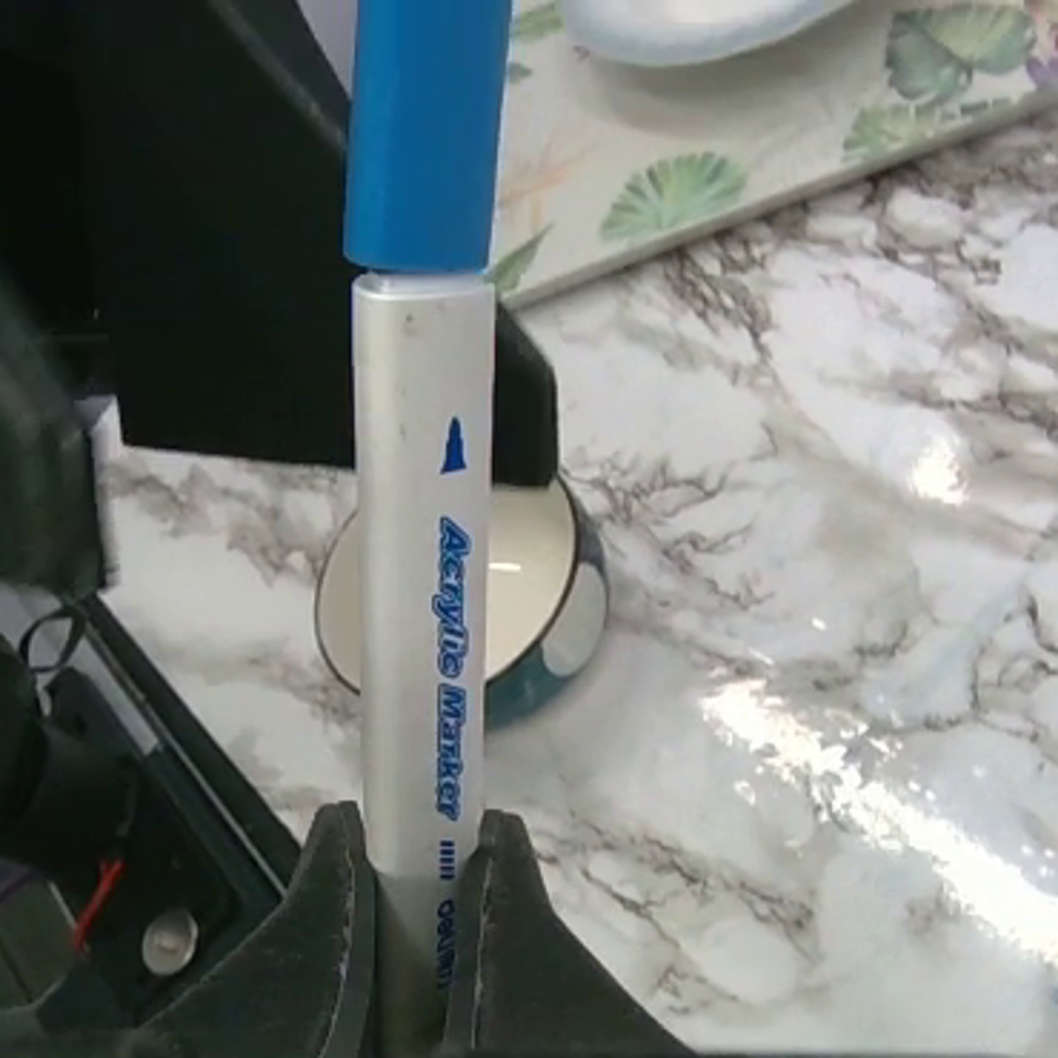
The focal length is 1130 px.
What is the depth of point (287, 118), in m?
0.123
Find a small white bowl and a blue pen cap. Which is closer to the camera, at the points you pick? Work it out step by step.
Small white bowl: pixel (687, 44), depth: about 49.6 cm
Blue pen cap: pixel (427, 55), depth: about 8.2 cm
Depths: 8.2 < 49.6
Closer: blue pen cap
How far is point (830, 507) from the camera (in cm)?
42.5
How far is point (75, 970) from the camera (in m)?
0.514
